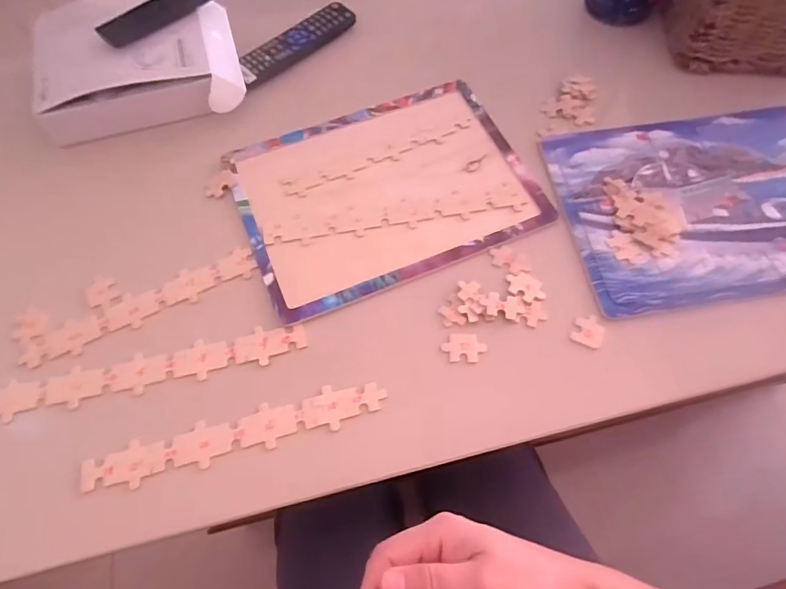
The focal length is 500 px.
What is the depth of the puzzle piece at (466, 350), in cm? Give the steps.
Edges: (440, 347), (487, 349)
True size ≈ 4.2 cm
Apparent size = √((487 - 440)² + (349 - 347)²) = 47 px
Distance from the camera = focal length × true size / apparent size = 500 × 4.2 / 47 = 44.7 cm
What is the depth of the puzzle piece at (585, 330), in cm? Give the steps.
Edges: (571, 331), (603, 343)
True size ≈ 3.1 cm
Apparent size = √((603 - 571)² + (343 - 331)²) = 34 px
Distance from the camera = focal length × true size / apparent size = 500 × 3.1 / 34 = 45.6 cm
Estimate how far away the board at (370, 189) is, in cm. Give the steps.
Edges: (250, 245), (513, 148)
True size ≈ 29.5 cm
Apparent size = √((513 - 250)² + (245 - 148)²) = 280 px
Distance from the camera = focal length × true size / apparent size = 500 × 29.5 / 280 = 52.7 cm
